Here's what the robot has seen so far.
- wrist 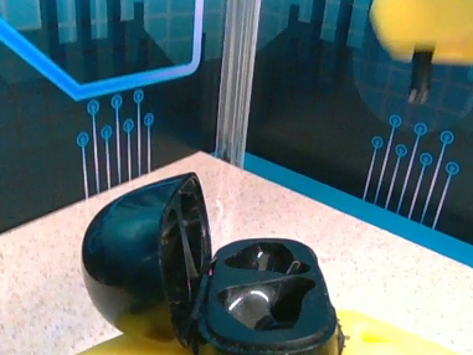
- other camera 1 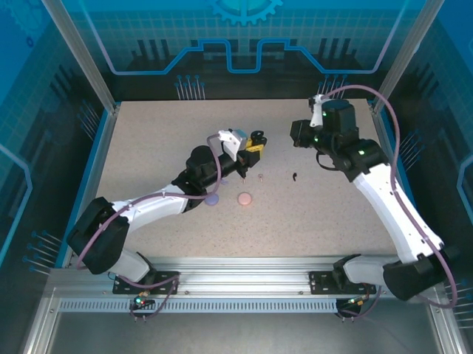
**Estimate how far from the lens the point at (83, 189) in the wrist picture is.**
roughly 653 millimeters

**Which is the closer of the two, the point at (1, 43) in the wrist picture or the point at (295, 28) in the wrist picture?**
the point at (1, 43) in the wrist picture

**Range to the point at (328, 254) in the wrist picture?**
roughly 588 millimeters

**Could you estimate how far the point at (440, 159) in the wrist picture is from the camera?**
roughly 638 millimeters

